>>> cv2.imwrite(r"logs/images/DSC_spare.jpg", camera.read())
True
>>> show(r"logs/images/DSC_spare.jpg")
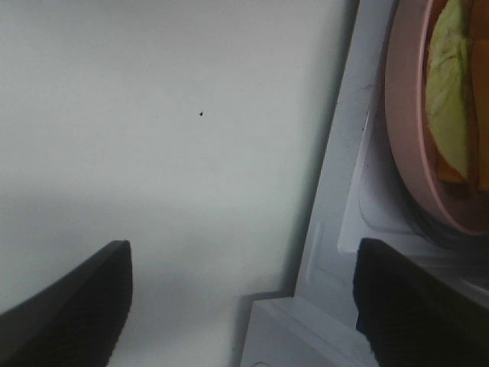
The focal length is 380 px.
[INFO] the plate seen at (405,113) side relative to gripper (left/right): Right.
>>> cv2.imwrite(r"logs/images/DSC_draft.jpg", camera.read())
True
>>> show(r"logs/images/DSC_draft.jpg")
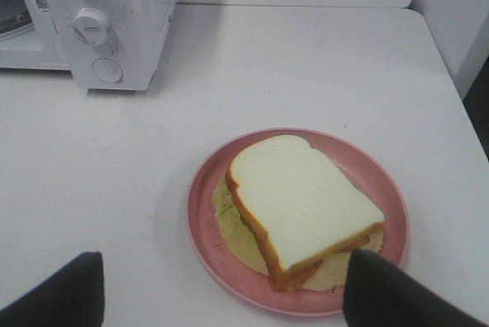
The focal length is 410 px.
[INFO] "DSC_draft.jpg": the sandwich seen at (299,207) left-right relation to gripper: Right.
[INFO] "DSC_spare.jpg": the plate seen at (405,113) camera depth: 224 millimetres.
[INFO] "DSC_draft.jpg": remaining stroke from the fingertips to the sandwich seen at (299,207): 225 millimetres.
